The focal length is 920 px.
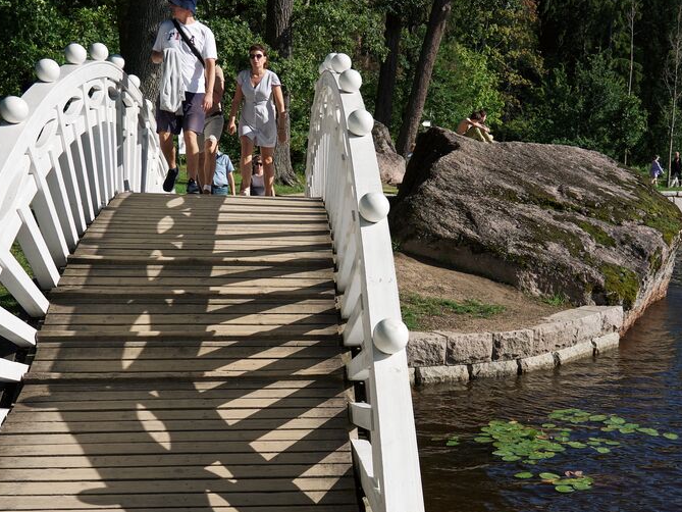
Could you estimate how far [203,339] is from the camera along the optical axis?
5546 millimetres

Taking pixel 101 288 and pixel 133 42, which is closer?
pixel 101 288

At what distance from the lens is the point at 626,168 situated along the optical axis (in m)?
16.1

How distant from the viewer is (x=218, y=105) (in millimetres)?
9427

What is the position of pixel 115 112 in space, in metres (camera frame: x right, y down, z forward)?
(-2.12, -1.33, 8.93)

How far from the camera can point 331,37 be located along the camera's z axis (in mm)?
21559

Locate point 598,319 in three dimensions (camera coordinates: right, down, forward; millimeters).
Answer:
(3283, 810, 11502)

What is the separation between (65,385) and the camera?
5.18 meters

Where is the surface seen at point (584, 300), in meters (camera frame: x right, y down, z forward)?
(3.29, 0.60, 12.23)

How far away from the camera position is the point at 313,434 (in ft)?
15.7

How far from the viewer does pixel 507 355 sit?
10410mm

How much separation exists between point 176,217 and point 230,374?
256 centimetres

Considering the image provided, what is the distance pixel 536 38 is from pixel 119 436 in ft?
179

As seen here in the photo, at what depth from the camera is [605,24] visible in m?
55.6

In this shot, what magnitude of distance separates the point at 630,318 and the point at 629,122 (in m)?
21.5

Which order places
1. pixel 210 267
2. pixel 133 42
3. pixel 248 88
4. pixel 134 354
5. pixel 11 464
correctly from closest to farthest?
1. pixel 11 464
2. pixel 134 354
3. pixel 210 267
4. pixel 248 88
5. pixel 133 42

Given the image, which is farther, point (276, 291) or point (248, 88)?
point (248, 88)

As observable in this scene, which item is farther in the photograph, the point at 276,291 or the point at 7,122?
the point at 276,291

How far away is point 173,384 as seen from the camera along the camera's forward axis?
522 centimetres

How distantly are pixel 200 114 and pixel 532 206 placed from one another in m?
5.96

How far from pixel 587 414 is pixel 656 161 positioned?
33.7 meters

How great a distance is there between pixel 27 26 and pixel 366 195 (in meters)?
15.3

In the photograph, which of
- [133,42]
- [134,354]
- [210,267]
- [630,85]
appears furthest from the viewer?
[630,85]
